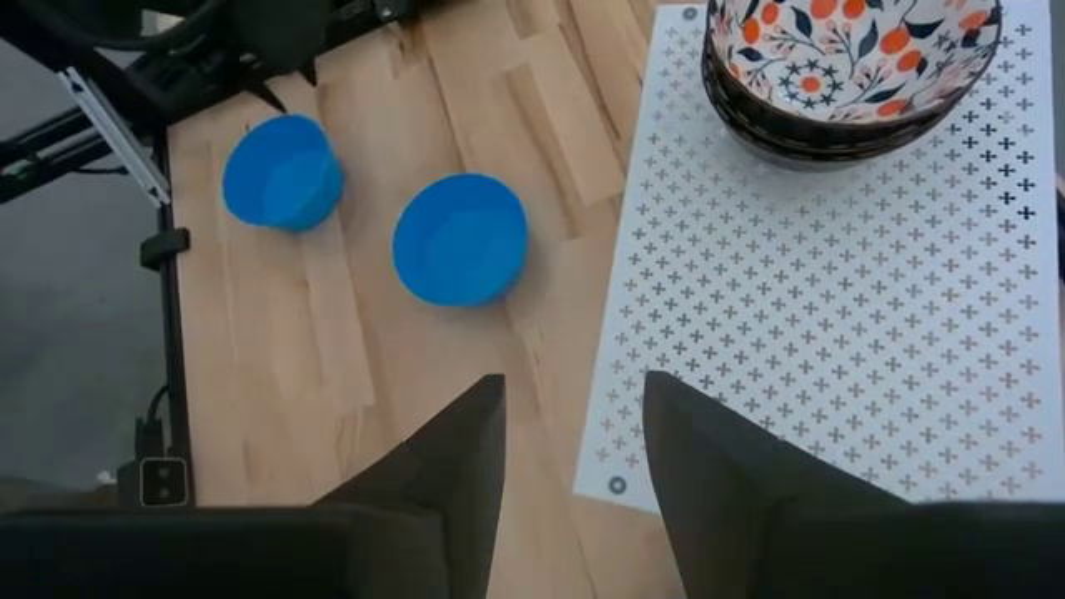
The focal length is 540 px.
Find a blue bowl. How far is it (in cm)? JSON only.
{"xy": [460, 238], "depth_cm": 49.7}
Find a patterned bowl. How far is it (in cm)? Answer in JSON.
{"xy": [844, 65], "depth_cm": 28.0}
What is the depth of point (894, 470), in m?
0.255
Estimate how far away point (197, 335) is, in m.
0.546
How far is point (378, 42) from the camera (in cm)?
60.0
